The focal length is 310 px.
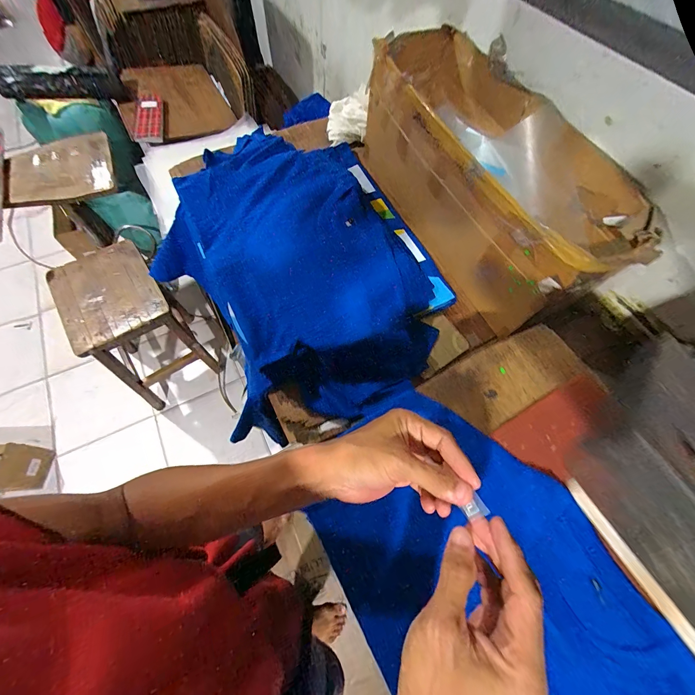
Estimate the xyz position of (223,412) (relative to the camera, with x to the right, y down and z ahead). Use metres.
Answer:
(-0.582, 0.304, 1.476)

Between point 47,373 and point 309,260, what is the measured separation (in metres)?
1.627

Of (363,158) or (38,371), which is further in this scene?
(38,371)

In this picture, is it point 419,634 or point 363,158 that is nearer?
point 419,634

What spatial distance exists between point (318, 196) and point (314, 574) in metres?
1.272

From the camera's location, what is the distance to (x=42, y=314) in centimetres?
174.9

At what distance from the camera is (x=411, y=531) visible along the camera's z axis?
377 millimetres

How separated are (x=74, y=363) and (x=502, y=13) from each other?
6.896 ft

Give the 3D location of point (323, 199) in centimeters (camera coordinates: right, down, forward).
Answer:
(-5.8, -36.1, 76.7)

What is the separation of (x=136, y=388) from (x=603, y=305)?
153.8 centimetres

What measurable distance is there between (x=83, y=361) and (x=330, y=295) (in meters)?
1.460

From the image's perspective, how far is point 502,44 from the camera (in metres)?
0.605

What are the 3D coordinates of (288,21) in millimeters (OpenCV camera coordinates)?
(-262, -1446, 1396)

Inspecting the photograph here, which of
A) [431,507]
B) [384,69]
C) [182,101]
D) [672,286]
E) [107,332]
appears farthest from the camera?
[182,101]

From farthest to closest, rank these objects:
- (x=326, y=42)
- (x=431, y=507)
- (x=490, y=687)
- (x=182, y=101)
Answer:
1. (x=182, y=101)
2. (x=326, y=42)
3. (x=431, y=507)
4. (x=490, y=687)

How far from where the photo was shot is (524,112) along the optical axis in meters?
0.613

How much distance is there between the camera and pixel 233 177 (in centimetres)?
70.7

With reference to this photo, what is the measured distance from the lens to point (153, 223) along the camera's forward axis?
1.758 meters

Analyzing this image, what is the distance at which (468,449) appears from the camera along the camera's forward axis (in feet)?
1.376

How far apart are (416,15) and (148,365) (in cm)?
172.7

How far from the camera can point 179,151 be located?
4.662 ft

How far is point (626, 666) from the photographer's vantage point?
324 millimetres

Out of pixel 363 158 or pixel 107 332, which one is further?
pixel 107 332
